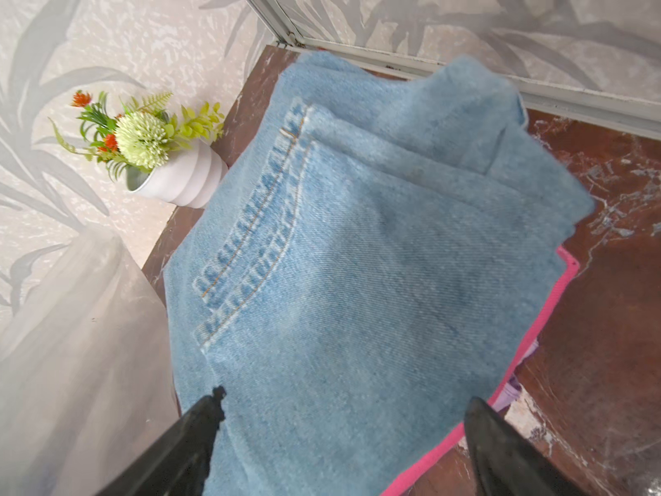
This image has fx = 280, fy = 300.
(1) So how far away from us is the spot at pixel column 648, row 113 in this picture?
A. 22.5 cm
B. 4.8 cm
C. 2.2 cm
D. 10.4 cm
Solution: A
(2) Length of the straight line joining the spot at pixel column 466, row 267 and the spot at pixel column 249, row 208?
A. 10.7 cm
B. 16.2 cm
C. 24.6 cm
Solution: B
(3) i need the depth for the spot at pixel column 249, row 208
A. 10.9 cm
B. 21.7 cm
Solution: B
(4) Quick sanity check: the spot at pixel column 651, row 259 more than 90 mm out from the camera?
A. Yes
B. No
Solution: A
